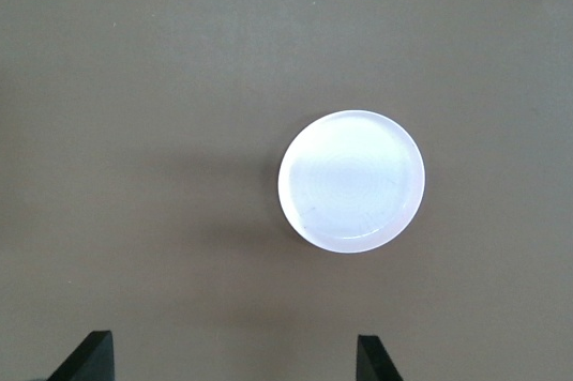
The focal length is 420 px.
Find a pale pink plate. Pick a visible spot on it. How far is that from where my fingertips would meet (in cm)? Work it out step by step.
Where the fingertips would meet: pixel (238, 344), depth ≈ 16.4 cm
Pale pink plate: pixel (351, 181), depth ≈ 53.5 cm
Forward = object depth - fingertip depth = 53.5 - 16.4 = 37.1 cm
Right of the fingertips ≈ 12.1 cm
Down from the fingertips ≈ -7.5 cm
Total distance = sqrt(forward^2 + right^2 + down^2) = sqrt(37.1^2 + 12.1^2 + (-7.5)^2) = 39.7 cm
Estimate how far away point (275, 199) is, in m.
0.549
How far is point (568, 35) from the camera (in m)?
0.496
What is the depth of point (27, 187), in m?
0.549
